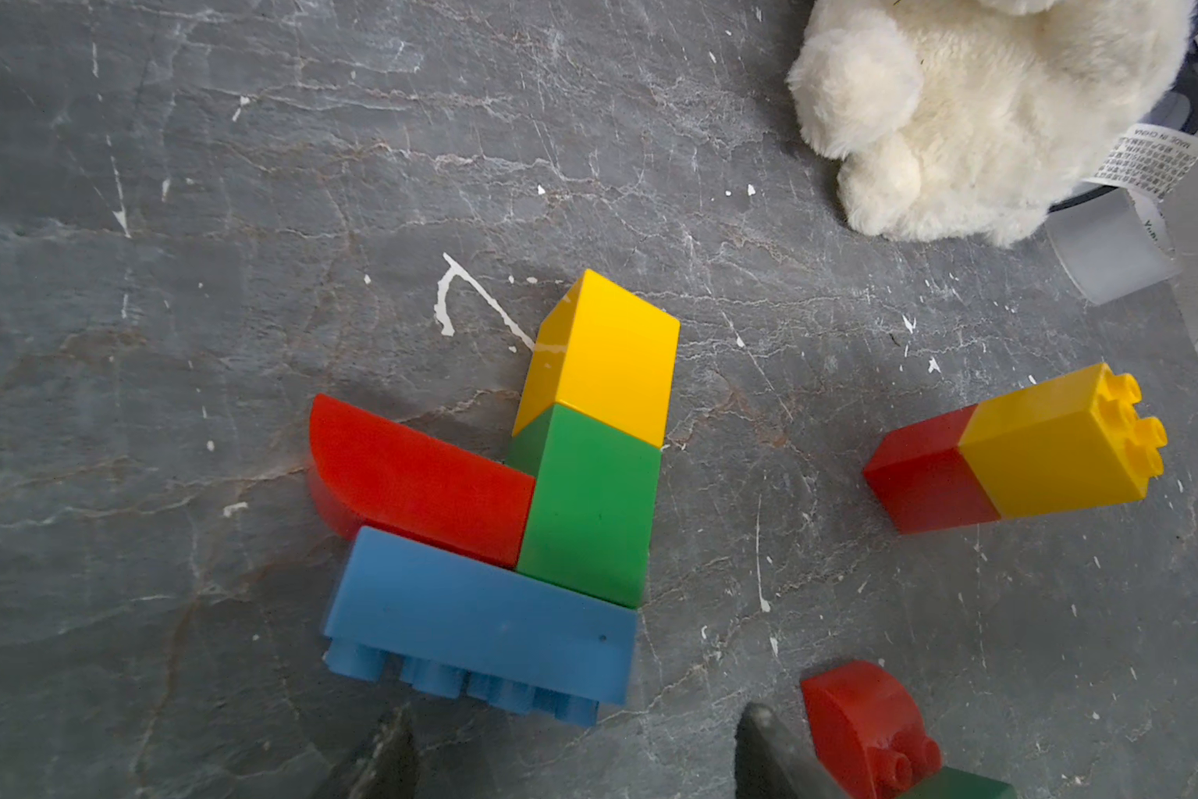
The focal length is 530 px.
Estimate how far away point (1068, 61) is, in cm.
21.1
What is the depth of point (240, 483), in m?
0.119
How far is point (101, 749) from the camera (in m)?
0.098
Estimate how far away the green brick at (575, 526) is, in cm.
11.8
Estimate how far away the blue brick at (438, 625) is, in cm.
10.9
